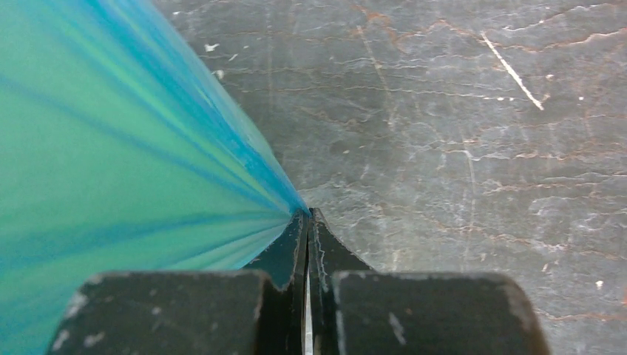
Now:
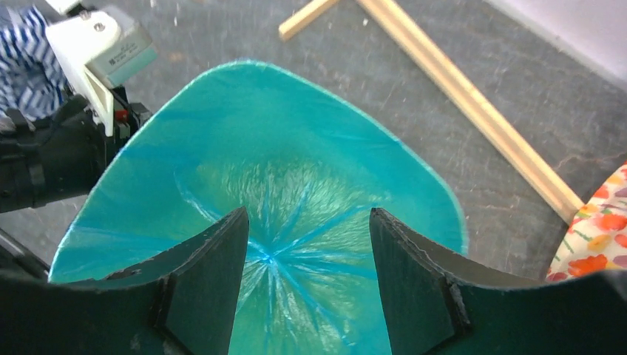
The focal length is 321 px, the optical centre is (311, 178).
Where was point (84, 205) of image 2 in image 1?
moved
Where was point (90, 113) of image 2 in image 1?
moved
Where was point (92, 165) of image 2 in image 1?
moved
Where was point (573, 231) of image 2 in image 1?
out of view
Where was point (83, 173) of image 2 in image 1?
moved
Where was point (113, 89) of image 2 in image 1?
moved
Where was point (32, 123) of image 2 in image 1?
moved
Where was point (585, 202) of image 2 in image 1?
out of view
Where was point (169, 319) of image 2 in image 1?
on the gripper
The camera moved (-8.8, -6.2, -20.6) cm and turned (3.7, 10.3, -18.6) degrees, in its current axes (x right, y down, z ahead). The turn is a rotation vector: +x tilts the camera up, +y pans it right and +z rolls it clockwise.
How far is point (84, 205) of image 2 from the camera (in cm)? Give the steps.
Same point in image 1: it moved, so can't triangulate
Estimated depth ~ 18.3 cm
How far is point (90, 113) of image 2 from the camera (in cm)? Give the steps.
Same point in image 1: it moved, so can't triangulate
Estimated depth ~ 22.5 cm
